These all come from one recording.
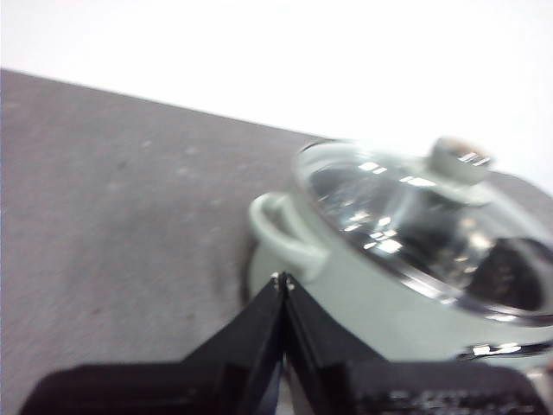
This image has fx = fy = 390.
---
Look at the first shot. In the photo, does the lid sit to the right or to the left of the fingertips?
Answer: right
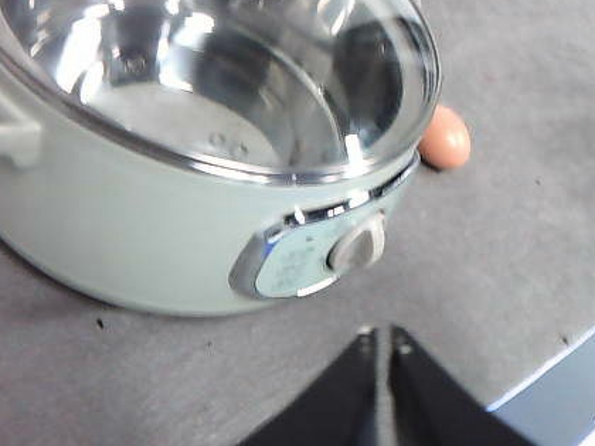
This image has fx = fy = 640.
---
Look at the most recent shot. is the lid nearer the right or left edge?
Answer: left
